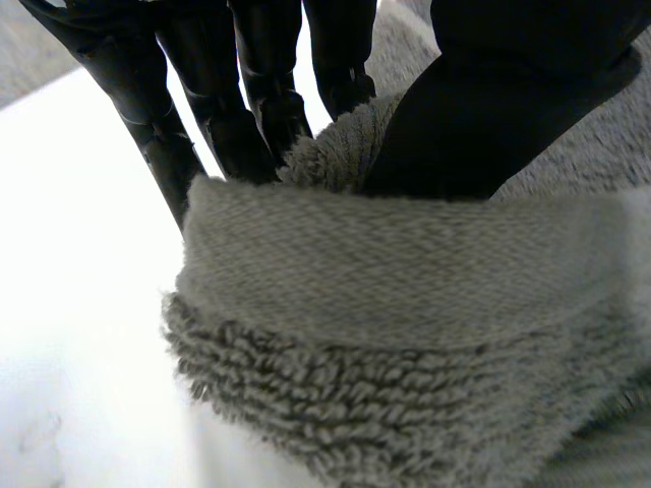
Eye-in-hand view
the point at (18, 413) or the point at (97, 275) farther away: point at (97, 275)
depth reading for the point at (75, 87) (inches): 19.2
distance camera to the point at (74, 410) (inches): 6.2
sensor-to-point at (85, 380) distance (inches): 6.5
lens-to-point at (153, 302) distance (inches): 7.2
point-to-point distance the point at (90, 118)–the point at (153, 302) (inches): 11.5
